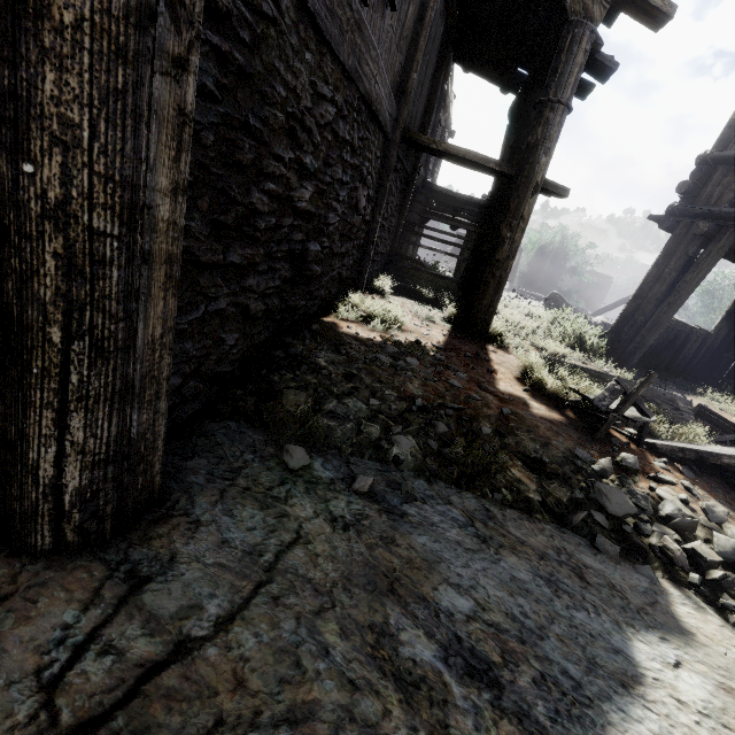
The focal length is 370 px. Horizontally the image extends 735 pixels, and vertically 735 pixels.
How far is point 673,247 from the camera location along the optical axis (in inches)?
266

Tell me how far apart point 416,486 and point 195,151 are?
7.22 ft

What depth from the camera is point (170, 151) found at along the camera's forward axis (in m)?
1.15

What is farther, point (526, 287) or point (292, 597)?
point (526, 287)

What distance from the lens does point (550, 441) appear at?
3230 mm

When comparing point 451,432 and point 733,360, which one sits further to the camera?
point 733,360

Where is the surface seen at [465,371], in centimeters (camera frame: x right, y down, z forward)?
(113, 5, 421)

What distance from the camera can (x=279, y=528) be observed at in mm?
1735

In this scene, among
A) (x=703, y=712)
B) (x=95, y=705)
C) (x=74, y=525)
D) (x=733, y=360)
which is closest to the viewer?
(x=95, y=705)

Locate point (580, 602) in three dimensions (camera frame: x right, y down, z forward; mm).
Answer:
(1093, 1204, 1885)

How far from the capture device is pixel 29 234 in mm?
970

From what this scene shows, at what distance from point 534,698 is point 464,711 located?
314 mm

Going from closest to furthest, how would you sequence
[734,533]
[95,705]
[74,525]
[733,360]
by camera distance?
1. [95,705]
2. [74,525]
3. [734,533]
4. [733,360]

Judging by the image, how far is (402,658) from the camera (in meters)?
1.30

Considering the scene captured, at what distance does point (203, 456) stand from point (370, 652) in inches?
53.0

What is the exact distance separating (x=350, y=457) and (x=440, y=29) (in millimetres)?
7540

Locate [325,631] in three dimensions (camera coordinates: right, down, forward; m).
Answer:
(-0.15, 0.94, 1.31)

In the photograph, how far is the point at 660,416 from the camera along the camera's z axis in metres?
4.16

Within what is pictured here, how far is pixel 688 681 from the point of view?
1.63m

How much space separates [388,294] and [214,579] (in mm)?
6407

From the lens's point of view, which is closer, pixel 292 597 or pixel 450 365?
pixel 292 597

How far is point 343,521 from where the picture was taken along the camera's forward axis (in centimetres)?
190

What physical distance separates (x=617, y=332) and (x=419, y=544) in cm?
747
